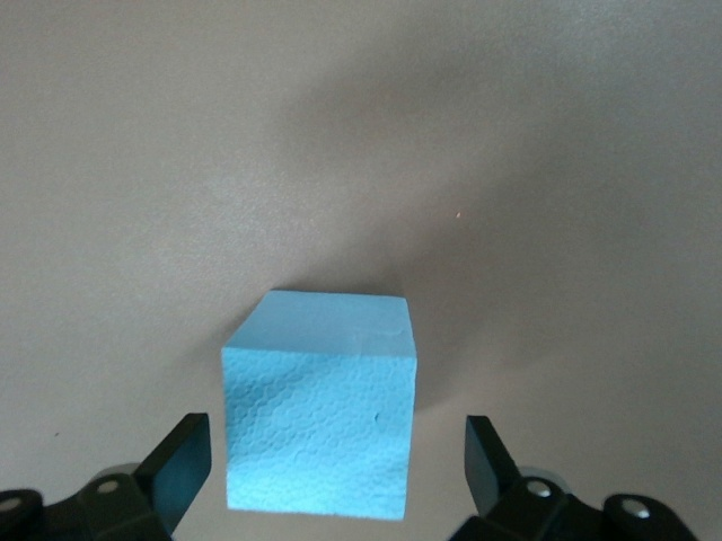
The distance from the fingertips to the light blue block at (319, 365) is 0.05 meters.
